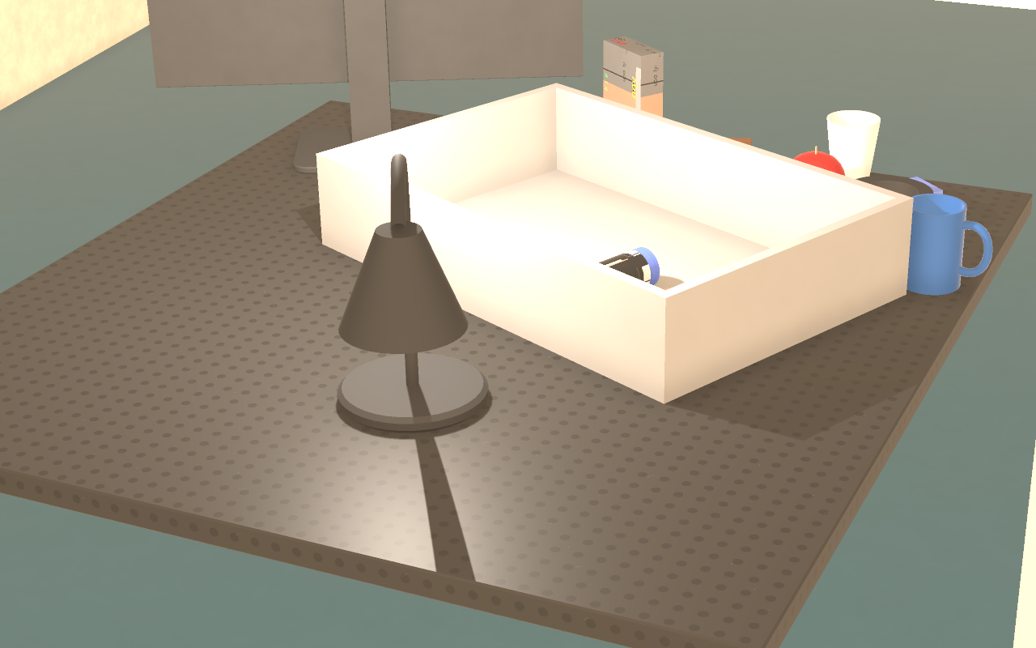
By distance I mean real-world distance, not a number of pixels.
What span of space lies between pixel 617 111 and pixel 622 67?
92mm

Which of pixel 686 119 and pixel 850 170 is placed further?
pixel 686 119

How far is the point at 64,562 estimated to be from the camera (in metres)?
3.43

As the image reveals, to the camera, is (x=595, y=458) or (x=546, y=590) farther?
(x=595, y=458)

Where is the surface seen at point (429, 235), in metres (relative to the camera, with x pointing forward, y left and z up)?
(2.186, 0.103, 0.103)

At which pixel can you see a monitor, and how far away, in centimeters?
(360, 49), 258.0 centimeters

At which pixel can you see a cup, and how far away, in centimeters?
(853, 140), 248.4 centimeters

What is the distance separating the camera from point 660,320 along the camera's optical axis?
1.92 meters

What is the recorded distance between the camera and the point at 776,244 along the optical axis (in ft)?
7.58

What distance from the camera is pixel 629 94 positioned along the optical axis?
252.0 cm

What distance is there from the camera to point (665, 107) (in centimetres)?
571.3

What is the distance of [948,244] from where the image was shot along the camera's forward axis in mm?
2165

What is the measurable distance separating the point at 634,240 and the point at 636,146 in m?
0.16

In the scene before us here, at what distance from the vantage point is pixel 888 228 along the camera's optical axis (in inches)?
83.79

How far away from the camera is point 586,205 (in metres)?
2.46

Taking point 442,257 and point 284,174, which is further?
point 284,174

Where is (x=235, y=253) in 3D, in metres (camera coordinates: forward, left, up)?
(2.344, 0.350, 0.087)

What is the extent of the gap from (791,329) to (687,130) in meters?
0.40

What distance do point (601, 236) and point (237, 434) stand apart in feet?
2.08
